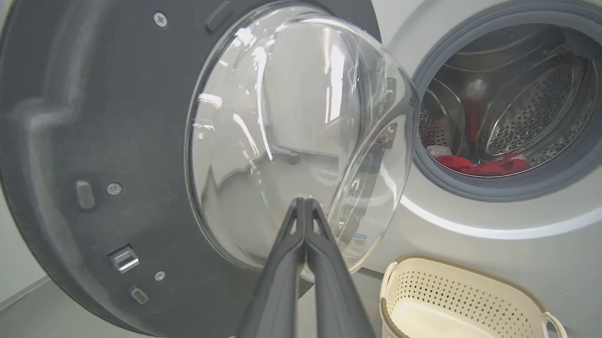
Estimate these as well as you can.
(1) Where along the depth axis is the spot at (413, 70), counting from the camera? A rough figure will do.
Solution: about 402 millimeters
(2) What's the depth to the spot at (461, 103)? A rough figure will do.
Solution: about 420 millimeters
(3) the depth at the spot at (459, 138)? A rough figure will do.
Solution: about 458 millimeters
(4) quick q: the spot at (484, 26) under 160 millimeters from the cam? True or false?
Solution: false
